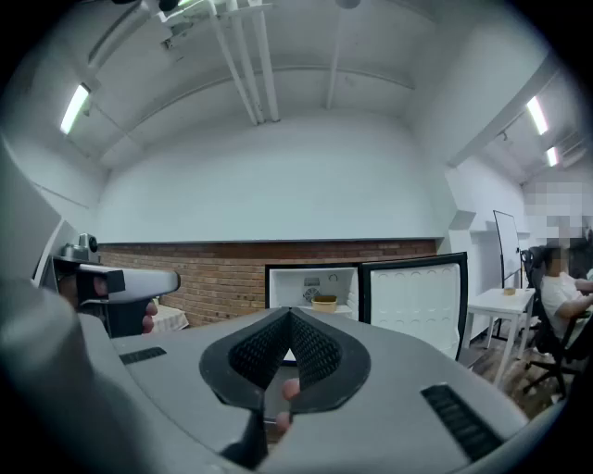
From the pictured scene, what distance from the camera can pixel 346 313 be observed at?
57.7 cm

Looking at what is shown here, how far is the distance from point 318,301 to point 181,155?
208.4 centimetres

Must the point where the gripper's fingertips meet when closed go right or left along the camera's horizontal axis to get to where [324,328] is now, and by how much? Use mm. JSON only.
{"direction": "right", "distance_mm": 25}

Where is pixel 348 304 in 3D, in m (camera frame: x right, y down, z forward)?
(0.265, 0.333, 0.630)

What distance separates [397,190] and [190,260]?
82.12 inches

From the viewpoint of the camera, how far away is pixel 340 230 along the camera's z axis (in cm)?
105.4

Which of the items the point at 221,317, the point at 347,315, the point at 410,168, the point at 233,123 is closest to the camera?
the point at 347,315

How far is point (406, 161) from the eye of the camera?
3.882ft

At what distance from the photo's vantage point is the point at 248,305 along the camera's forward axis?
1058 millimetres

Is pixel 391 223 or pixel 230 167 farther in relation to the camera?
pixel 230 167

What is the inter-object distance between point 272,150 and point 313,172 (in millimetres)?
472

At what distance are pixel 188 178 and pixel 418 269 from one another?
6.229 ft

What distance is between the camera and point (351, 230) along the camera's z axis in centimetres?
105.1

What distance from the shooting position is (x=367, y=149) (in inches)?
47.80

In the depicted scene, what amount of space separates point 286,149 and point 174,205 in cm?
125.1

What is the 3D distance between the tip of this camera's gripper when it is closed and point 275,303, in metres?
0.582

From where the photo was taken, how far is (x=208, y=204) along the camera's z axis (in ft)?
3.668

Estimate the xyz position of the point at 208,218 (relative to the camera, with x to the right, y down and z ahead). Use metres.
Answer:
(-0.748, -0.166, 1.091)

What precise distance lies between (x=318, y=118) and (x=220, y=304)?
2170 mm

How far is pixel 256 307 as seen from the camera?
1.053 metres

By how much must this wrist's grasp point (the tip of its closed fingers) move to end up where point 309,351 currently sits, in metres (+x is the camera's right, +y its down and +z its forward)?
(0.016, 0.021, -0.031)

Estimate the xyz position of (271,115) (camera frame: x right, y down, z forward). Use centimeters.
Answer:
(-27.3, -136.6, 125.8)

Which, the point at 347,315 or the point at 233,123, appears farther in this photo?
the point at 233,123

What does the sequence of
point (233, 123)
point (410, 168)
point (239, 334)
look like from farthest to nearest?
1. point (233, 123)
2. point (410, 168)
3. point (239, 334)

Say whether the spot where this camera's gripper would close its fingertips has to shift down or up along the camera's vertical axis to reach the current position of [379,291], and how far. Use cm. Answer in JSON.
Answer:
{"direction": "down", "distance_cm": 15.2}

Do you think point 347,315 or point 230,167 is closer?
point 347,315

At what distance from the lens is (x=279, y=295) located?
0.713 metres
